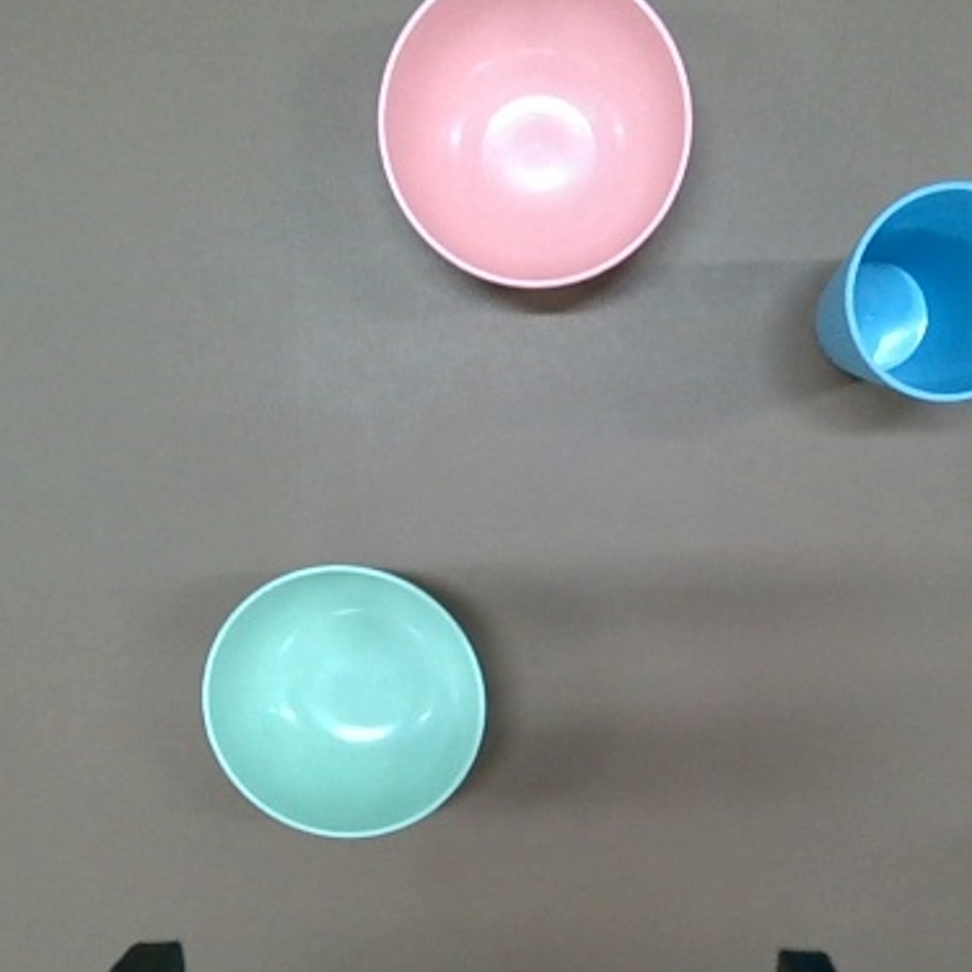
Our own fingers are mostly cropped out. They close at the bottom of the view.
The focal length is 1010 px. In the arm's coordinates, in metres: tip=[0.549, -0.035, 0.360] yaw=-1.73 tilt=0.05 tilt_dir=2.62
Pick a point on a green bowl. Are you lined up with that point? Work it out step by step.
Green bowl: at (346, 690)
Going straight down, the gripper lands at: (540, 608)
Offset right in the image ≈ -0.103 m
Offset up in the image ≈ -0.043 m
Image right, in the arm's axes = (cos(yaw), sin(yaw)) = (cos(-1.73), sin(-1.73)) = (-0.159, -0.987)
Image up, in the arm's axes = (-sin(yaw), cos(yaw)) = (0.987, -0.159)
Move = offset right · image right + offset up · image up = -0.103 · (-0.159, -0.987) + (-0.043) · (0.987, -0.159) = (-0.026, 0.108) m
New position = tip + move = (0.549, -0.035) + (-0.026, 0.108) = (0.523, 0.073) m
Length of the move = √((-0.026)² + 0.108²) = 0.111 m
Lined up (within 0.02 m)? 0.111 ≥ 0.02, so no
